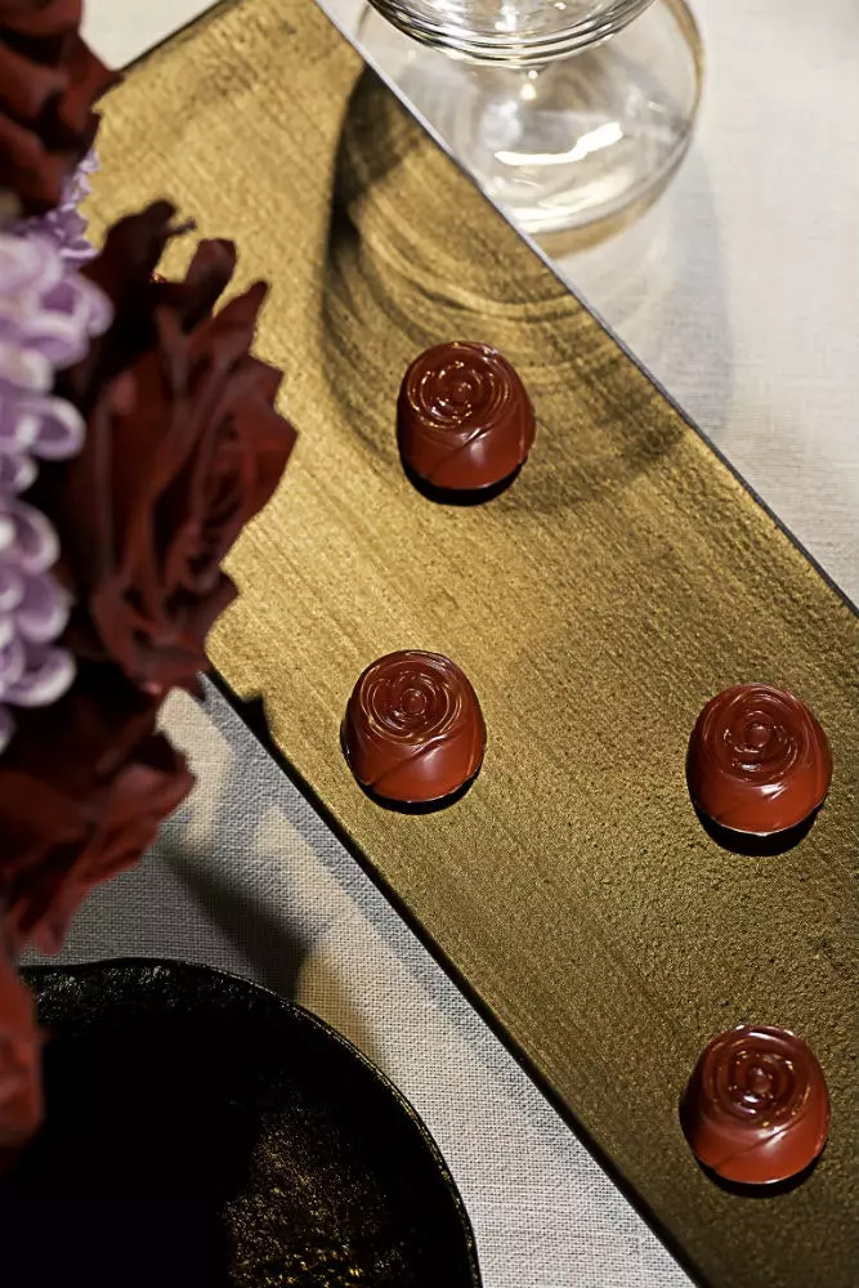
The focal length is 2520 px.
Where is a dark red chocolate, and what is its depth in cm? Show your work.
Location: (756, 1107)
Endpoints: (750, 1184), (763, 1025)
Apparent size = sqrt((763 - 750)**2 + (1184 - 1025)**2) = 160 px
Real size ~ 2.9 cm
Depth = focal length * real size / apparent size = 2520 * 2.9 / 160 = 45.7 cm
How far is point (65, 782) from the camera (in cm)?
31.9
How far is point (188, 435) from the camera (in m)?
0.310
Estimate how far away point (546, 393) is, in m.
0.529
